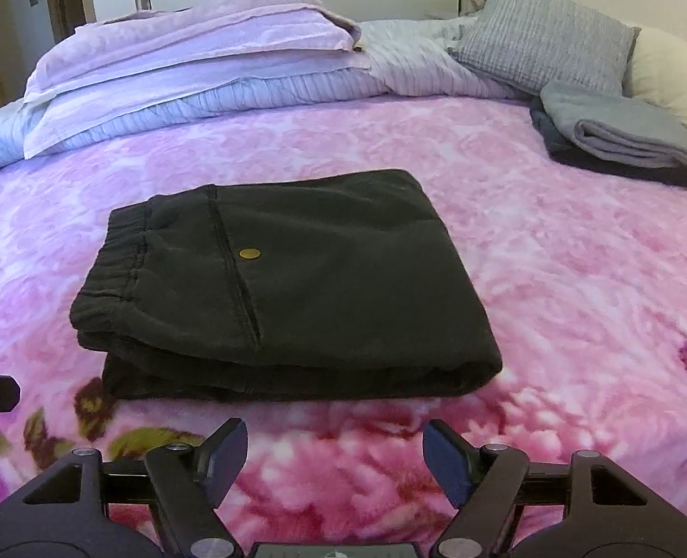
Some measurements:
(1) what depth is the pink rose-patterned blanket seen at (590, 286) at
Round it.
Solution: 0.34 meters
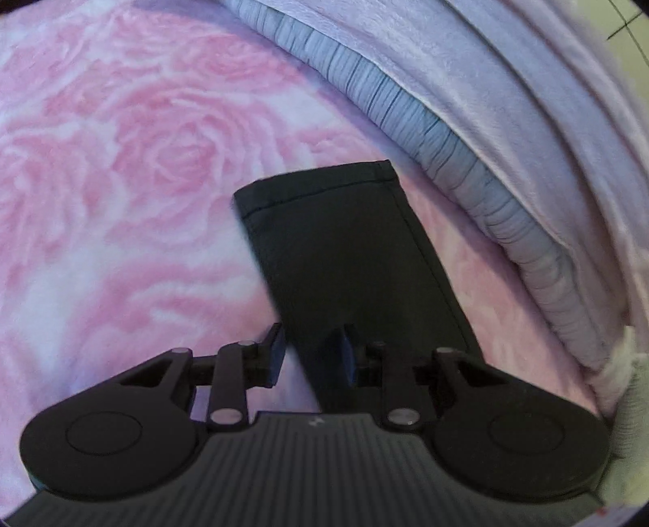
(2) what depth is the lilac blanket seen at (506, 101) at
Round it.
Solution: 0.20 meters
